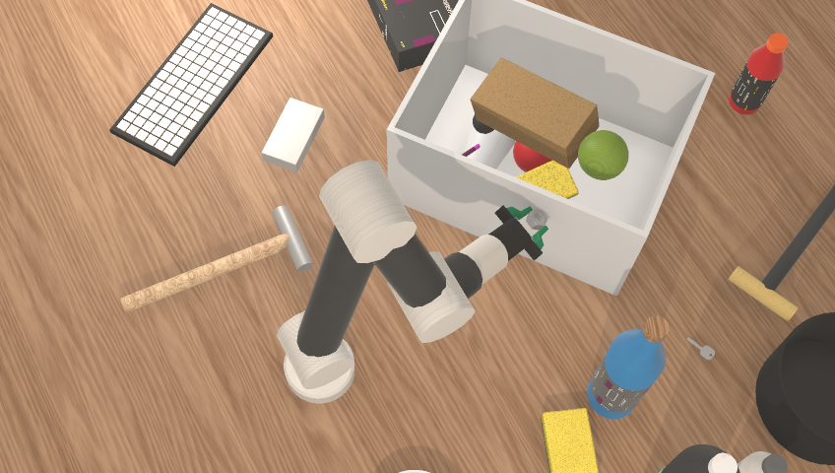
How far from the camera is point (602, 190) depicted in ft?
5.582

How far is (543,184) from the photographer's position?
1.618 meters

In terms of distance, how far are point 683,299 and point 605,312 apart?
0.128 meters

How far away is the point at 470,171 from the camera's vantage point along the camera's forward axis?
1.491m

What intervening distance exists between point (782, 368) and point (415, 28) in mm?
812

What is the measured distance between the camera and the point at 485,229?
1629mm

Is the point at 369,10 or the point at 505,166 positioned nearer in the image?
the point at 505,166

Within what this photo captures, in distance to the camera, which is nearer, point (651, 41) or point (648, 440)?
point (648, 440)

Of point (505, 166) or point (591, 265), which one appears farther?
point (505, 166)

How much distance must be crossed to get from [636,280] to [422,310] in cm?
49.4

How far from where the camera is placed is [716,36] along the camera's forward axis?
183.7cm

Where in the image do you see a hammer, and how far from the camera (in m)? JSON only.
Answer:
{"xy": [229, 263], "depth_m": 1.614}

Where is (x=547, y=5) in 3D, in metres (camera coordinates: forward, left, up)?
(1.860, -0.235, 0.416)

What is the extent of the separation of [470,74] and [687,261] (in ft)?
1.605

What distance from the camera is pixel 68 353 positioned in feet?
5.166

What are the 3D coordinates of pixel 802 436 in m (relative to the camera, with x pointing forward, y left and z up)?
(1.456, -0.543, -0.281)

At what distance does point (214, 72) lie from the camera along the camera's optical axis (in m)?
1.773

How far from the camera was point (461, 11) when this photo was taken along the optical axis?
1599 millimetres
